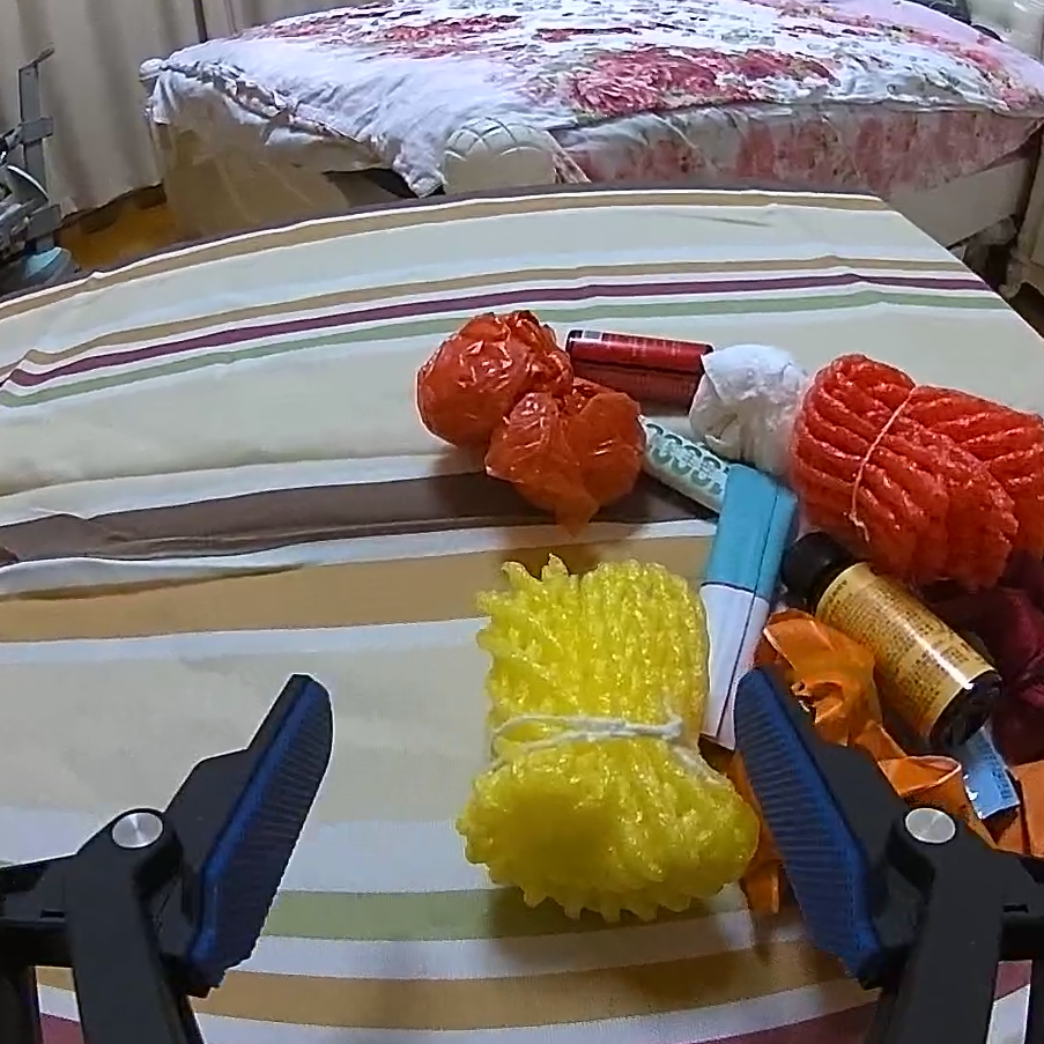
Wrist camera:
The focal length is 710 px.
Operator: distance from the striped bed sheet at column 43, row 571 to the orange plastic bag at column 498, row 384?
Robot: 6.9 in.
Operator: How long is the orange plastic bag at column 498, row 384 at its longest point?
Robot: 2.9 in.
